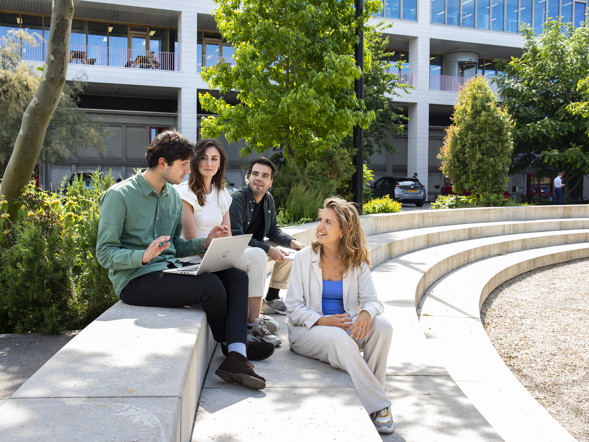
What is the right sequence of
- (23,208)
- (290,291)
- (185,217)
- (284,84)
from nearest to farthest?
(290,291) < (185,217) < (23,208) < (284,84)

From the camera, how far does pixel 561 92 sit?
24.5 meters

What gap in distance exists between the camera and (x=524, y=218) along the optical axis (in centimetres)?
1474

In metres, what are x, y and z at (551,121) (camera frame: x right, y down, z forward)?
(12.88, -4.97, 23.67)

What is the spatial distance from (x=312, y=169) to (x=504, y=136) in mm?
9318

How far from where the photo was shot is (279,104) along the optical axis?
10973 mm

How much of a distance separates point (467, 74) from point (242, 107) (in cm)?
2417

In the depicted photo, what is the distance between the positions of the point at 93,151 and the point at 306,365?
27.9 m

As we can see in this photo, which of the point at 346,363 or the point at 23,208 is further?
the point at 23,208

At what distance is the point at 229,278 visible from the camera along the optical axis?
10.6ft

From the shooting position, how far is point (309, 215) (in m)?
9.82

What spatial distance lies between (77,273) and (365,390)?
10.9ft

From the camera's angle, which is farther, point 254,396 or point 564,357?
point 564,357

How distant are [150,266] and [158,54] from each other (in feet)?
86.8

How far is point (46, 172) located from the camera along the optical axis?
25835mm

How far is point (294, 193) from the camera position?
33.5 ft

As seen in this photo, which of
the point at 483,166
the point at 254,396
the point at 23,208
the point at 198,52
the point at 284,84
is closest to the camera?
the point at 254,396

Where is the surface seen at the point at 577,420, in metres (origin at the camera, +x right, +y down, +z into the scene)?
(2.16, 1.52, 3.59)

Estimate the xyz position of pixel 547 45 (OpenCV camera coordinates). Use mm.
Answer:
(13038, -9006, 24282)

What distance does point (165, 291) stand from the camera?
10.1ft

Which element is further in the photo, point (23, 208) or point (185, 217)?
point (23, 208)

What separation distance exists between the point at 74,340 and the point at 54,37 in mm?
3992

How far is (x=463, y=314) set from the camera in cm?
566
